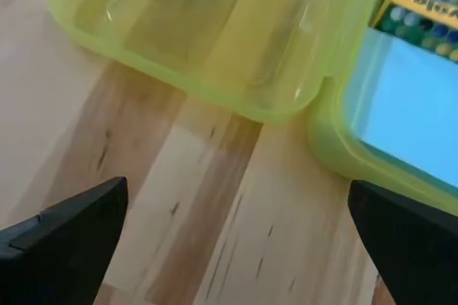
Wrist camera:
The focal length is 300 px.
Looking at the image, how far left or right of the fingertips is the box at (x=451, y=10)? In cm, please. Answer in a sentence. The side offset from the fingertips to the box at (x=451, y=10) works out to 12.2 cm to the right.
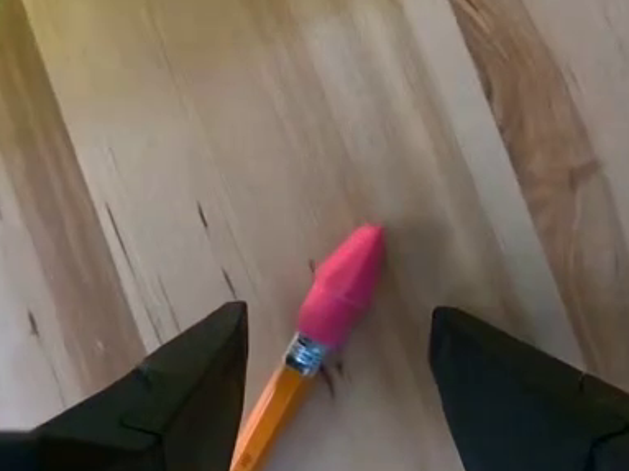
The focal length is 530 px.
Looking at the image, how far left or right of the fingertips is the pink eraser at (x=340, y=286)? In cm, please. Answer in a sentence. The side offset from the fingertips to the pink eraser at (x=340, y=286) works out to 0.3 cm to the left.
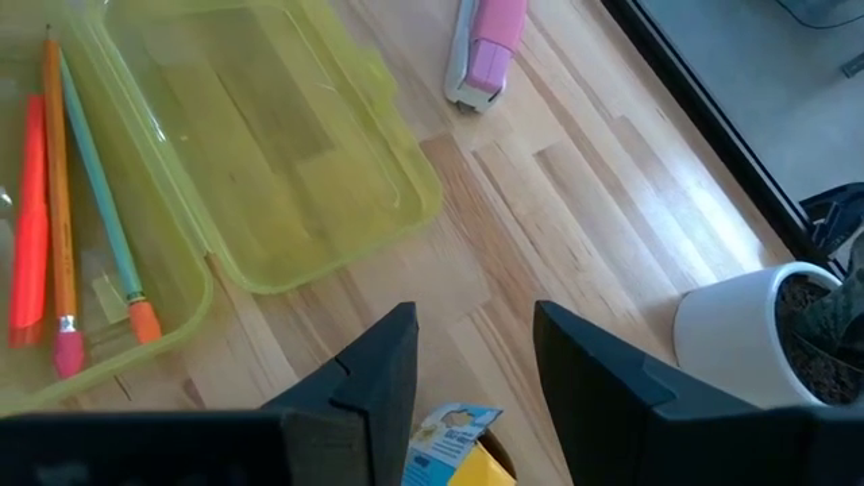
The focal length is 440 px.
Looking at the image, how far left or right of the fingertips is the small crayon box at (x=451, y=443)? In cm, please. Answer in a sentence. The side offset from the fingertips to the small crayon box at (x=451, y=443) works out to 0.6 cm to the left.
